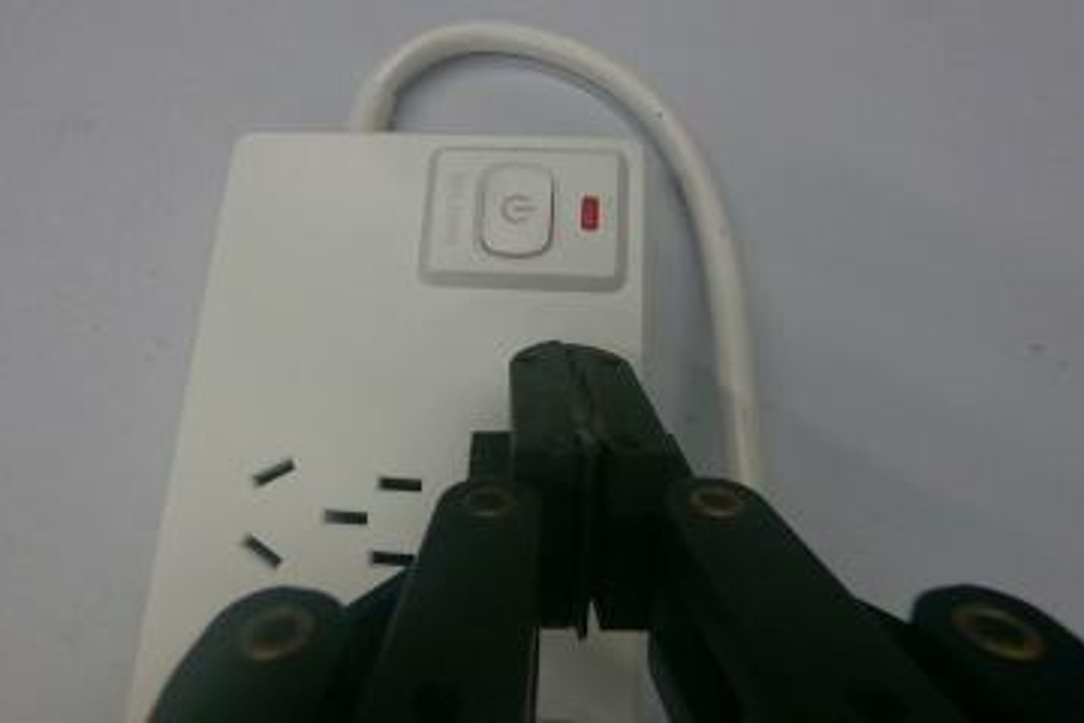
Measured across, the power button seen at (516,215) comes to 0.5 inches.
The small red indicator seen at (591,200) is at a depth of 4.8 inches.
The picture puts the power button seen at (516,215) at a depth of 4.8 inches.
